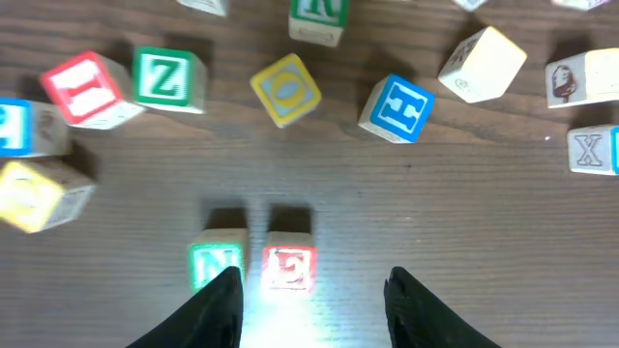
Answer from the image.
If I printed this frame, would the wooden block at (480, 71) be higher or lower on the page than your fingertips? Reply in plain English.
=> The wooden block at (480, 71) is higher in the frame.
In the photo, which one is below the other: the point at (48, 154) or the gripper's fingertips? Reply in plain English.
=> In the photo, the gripper's fingertips are below the point at (48, 154).
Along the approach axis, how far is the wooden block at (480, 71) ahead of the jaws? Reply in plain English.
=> Counting only the direction the gripper points, the wooden block at (480, 71) is ahead of the jaw tips by 11.8 cm.
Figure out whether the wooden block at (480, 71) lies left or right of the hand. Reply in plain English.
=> To grasp the wooden block at (480, 71), the jaws have to slide right.
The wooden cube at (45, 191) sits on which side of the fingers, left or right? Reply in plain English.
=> To line up with the wooden cube at (45, 191), the gripper must shift left.
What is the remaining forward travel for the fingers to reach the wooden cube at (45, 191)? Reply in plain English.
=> Along where the gripper points, the separation between its tips and the wooden cube at (45, 191) is 7.4 cm.
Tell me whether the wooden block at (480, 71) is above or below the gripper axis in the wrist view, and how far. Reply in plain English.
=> The gripper's vertical error to the wooden block at (480, 71), expressed in its own frame, is 4.7 cm up.
